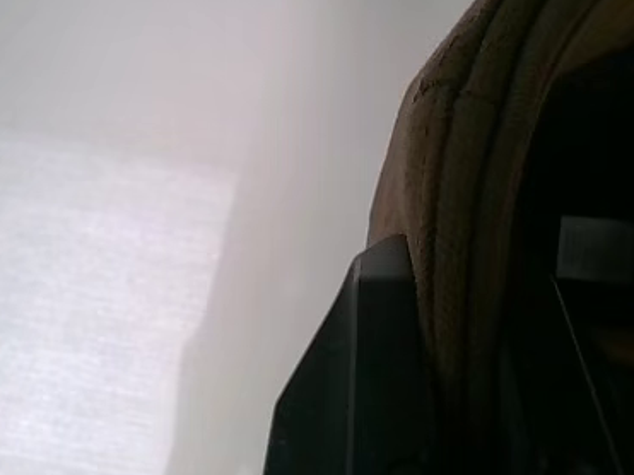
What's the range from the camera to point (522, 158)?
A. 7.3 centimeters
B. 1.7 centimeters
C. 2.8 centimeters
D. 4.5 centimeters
A. 7.3 centimeters
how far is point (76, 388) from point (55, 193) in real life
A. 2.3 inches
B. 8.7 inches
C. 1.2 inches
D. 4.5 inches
B. 8.7 inches
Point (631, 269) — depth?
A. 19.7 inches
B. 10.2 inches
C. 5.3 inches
C. 5.3 inches
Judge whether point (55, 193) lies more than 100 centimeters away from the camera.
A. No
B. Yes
A. No
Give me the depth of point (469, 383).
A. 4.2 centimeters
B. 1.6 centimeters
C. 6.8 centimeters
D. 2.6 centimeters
C. 6.8 centimeters
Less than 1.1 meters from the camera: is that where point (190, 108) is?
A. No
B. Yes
B. Yes
